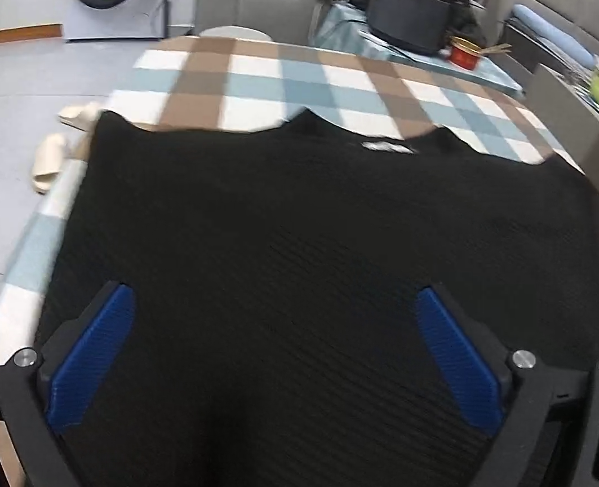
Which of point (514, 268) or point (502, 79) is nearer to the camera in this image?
point (514, 268)

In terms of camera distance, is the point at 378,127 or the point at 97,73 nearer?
the point at 378,127

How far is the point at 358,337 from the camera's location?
20.7cm

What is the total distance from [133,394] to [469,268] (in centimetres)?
24.9

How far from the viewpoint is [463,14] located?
3.817ft

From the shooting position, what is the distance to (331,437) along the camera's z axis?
0.17m

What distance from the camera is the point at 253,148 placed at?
28.4cm

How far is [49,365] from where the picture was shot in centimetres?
6.6

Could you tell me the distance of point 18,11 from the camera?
1300 millimetres

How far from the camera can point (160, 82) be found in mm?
372

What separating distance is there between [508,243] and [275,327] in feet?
0.75

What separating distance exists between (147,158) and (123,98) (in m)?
0.16

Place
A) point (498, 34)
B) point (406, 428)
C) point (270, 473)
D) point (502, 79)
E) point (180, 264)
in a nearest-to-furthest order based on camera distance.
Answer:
1. point (270, 473)
2. point (406, 428)
3. point (180, 264)
4. point (502, 79)
5. point (498, 34)

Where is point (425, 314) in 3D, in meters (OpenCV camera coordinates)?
(0.044, 0.026, 0.116)

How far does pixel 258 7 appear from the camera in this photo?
1297 millimetres

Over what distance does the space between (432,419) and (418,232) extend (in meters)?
0.15

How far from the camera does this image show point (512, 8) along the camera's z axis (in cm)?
203.2

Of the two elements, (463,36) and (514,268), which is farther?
(463,36)

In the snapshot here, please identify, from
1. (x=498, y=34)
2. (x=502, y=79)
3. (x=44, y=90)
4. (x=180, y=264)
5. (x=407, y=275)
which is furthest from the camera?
(x=498, y=34)

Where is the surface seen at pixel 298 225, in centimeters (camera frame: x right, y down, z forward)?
(-0.1, -1.3, 24.7)

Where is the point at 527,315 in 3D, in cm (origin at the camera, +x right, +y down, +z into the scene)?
(18.6, 6.6, 23.6)

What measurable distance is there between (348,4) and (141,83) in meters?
1.23

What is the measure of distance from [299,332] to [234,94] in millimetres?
296
